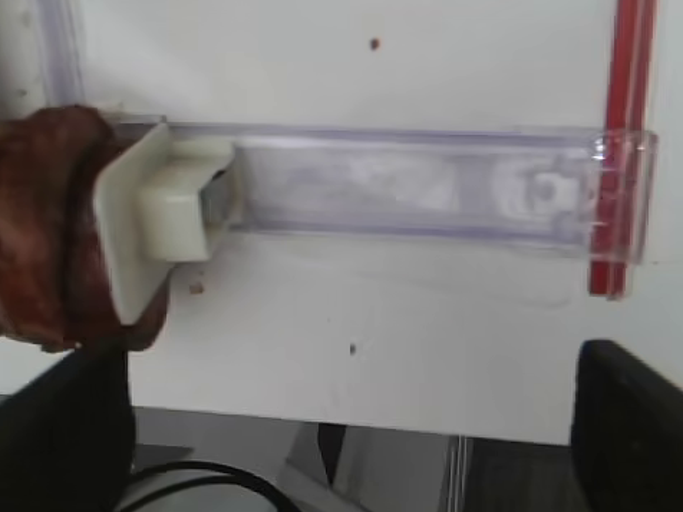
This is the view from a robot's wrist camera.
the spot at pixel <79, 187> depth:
17.3 centimeters
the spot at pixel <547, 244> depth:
20.9 centimeters
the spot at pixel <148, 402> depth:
25.8 centimeters
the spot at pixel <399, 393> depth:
24.0 centimeters
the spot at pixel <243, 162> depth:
21.3 centimeters
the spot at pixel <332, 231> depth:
21.8 centimeters
